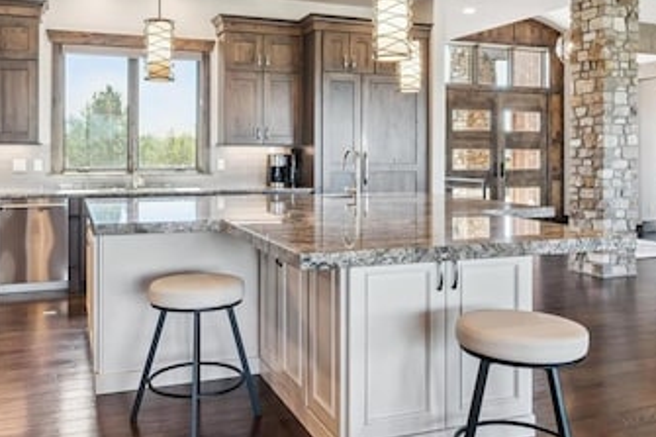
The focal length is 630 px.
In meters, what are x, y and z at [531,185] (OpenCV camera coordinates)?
(3.19, -0.56, 10.19)

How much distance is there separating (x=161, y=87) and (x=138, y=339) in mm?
3643

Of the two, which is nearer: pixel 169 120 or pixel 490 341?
pixel 490 341

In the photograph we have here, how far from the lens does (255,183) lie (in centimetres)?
668

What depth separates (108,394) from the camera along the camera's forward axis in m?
3.32

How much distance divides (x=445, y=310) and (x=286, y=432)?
0.91 meters

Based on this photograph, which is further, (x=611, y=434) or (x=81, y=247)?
(x=81, y=247)

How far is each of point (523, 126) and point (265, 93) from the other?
5.27 m

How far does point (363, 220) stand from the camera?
299 centimetres

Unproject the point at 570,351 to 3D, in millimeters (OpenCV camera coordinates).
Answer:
(805, 434, 2226)

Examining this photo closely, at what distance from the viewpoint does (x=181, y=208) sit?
3.42 m

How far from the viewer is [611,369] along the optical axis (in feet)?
12.8

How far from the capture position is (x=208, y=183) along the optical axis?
6.49 m

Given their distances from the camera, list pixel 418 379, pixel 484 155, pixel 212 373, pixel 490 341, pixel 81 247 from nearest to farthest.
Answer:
pixel 490 341 < pixel 418 379 < pixel 212 373 < pixel 81 247 < pixel 484 155

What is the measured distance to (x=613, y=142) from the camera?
21.6 feet

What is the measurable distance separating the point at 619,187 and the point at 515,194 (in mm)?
3468

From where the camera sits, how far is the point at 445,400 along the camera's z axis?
2.74 m

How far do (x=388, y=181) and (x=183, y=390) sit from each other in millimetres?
3675

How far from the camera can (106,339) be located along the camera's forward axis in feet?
10.9

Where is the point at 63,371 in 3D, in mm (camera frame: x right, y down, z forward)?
(-1510, 858, 3642)

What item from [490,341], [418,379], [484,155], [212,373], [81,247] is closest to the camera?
[490,341]

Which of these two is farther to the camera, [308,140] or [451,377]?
[308,140]

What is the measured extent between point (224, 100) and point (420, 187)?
7.35 ft
